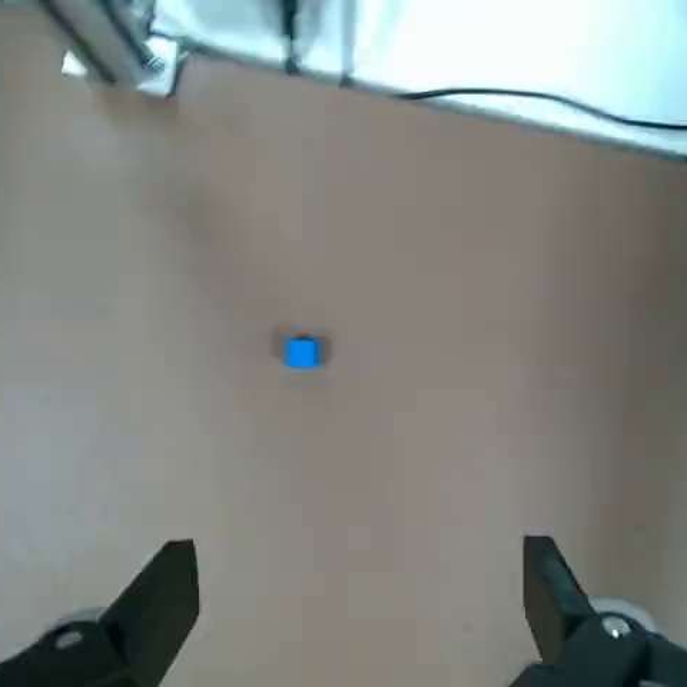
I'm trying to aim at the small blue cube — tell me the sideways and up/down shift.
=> 0.063 m left / 0.021 m up
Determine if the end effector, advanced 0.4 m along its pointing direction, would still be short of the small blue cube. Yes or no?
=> no
